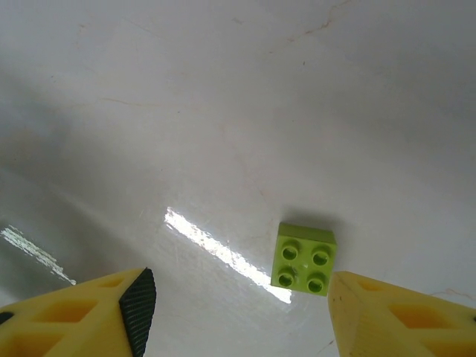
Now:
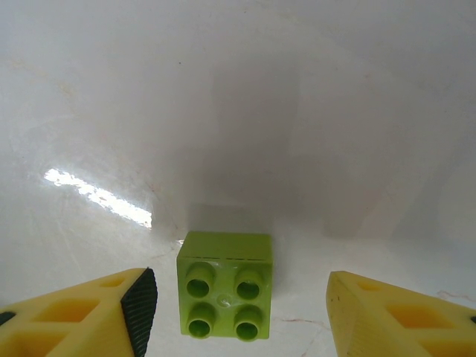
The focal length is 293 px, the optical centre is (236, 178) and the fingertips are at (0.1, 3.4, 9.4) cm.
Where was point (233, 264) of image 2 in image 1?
[312, 242]
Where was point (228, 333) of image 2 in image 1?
[303, 287]
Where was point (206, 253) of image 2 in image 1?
[295, 234]
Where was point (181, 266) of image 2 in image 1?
[280, 240]
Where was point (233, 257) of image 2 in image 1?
[313, 239]
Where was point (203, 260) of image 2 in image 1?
[294, 238]
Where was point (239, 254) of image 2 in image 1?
[316, 238]
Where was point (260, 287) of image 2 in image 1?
[327, 259]
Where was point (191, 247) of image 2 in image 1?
[284, 230]
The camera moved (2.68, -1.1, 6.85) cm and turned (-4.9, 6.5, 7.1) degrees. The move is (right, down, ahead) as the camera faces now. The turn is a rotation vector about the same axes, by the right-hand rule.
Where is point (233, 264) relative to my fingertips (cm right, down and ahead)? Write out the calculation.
In image 1: (312, 242)
Lens distortion: small
Without the rotation = (312, 242) rotated by (4.9, -6.5, -7.1) degrees = (282, 208)
Parallax in y = 208 - 264 = -56 px
Pixels from centre = 208 - 178 = 30 px
Depth = (focal length · move down - pixels from centre · move ahead) / parallax = (293 · (-1.1) - 30 · 6.85) / (-56) = (-322.3 - 205.5) / (-56) = -527.8 / (-56) = 9.4 cm
Right of the camera = (x - centre x) · depth / focal length = (233 - 236) · 9.4 / 293 = -0.1 cm
Down from the camera = (y - centre y) · depth / focal length = (264 - 178) · 9.4 / 293 = 2.8 cm
Offset = (right, down, depth) - fingertips = (-0.1, 2.8, 9.4) - (0.1, 3.4, 9.4) = (-0.2, -0.6, 0.0) cm
Between the fingers? yes
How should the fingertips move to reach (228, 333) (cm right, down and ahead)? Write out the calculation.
In image 1: (303, 287)
Lens distortion: small
Without the rotation = (303, 287) rotated by (4.9, -6.5, -7.1) degrees = (278, 251)
Parallax in y = 251 - 333 = -82 px
Pixels from centre = 251 - 178 = 73 px
Depth = (focal length · move down - pixels from centre · move ahead) / parallax = (293 · (-1.1) - 73 · 6.85) / (-82) = (-322.3 - 500.05) / (-82) = -822.35 / (-82) = 10.0 cm
Right of the camera = (x - centre x) · depth / focal length = (228 - 236) · 10.0 / 293 = -0.3 cm
Down from the camera = (y - centre y) · depth / focal length = (333 - 178) · 10.0 / 293 = 5.3 cm
Offset = (right, down, depth) - fingertips = (-0.3, 5.3, 10.0) - (0.1, 3.4, 9.4) = (-0.4, 1.9, 0.6) cm
Between the fingers? no
